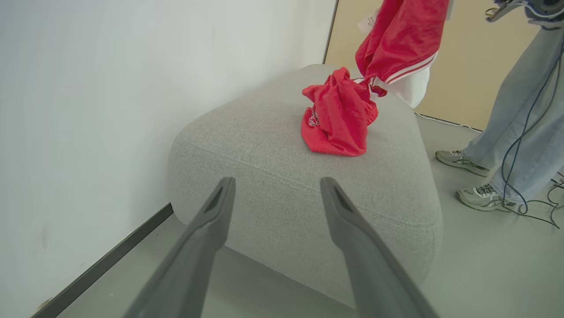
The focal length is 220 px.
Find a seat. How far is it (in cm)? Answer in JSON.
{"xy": [273, 150], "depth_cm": 38.3}
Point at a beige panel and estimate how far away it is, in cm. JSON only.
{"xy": [467, 62], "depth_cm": 136.8}
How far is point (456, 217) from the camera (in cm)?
77.9
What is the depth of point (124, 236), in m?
0.521
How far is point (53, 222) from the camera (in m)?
0.358
